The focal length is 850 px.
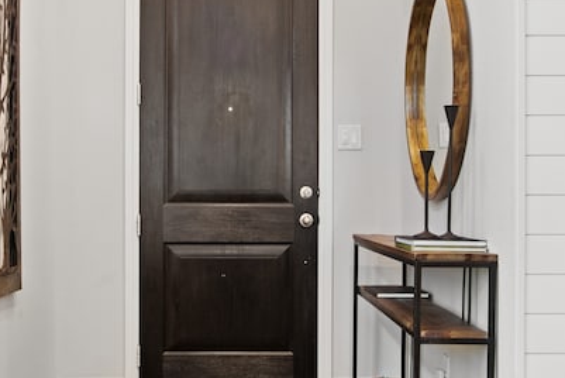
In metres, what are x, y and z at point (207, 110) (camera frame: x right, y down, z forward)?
(-0.35, -0.37, 3.94)

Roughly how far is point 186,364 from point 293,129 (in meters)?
1.20

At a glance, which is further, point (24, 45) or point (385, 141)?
point (385, 141)

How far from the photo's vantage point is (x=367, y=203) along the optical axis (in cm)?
398

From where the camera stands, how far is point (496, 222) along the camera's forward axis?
2.64m

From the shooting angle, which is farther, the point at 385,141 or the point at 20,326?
the point at 385,141

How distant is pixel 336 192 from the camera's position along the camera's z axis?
3968 mm

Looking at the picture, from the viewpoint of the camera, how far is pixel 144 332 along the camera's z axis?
156 inches

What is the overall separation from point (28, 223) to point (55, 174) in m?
0.51

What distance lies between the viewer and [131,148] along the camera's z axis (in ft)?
12.8

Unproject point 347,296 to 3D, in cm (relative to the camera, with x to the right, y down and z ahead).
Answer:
(30, 50, 399)

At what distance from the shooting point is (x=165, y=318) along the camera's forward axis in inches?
156

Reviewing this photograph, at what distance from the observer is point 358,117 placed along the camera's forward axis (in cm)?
397

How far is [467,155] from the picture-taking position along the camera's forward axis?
2941 millimetres

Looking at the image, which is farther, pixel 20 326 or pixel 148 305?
pixel 148 305

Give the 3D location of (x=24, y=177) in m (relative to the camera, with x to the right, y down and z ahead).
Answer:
(-1.04, -0.05, 3.35)

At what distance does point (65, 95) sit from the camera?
3.89 m

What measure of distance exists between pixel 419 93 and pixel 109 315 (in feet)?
5.68

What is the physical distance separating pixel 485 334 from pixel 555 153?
59 centimetres

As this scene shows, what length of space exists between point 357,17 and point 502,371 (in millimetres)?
1952

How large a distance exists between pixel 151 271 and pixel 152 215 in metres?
0.26
